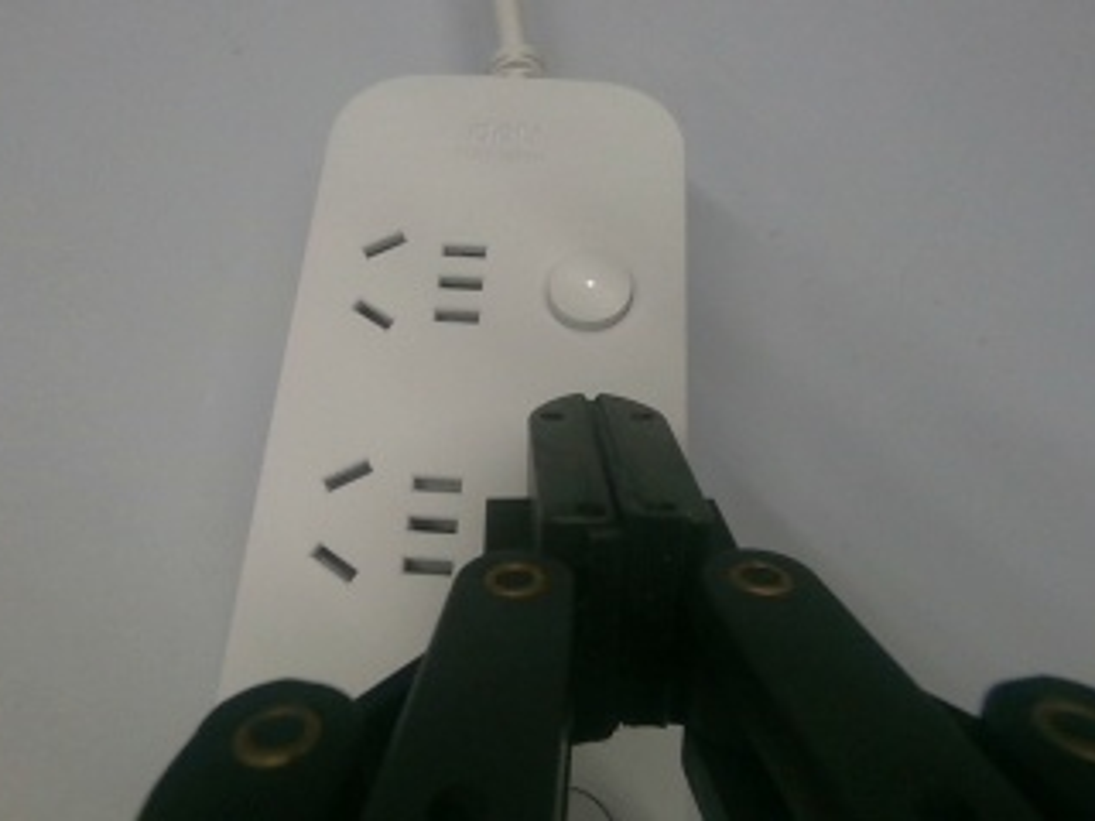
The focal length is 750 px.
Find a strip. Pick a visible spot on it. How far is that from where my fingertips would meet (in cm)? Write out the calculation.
Where the fingertips would meet: at (567, 467), depth ~ 11.2 cm
Strip: at (470, 343), depth ~ 11.8 cm
Ahead = object depth - fingertip depth = 11.8 - 11.2 = 0.6 cm
Right of the fingertips ~ -1.5 cm
Down from the fingertips ~ -1.9 cm
Total distance = sqrt(ahead**2 + right**2 + down**2) = sqrt(0.6**2 + (-1.5)**2 + (-1.9)**2) = 2.5 cm
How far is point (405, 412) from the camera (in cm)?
11.4
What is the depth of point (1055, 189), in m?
0.165
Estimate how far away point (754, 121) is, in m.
0.173
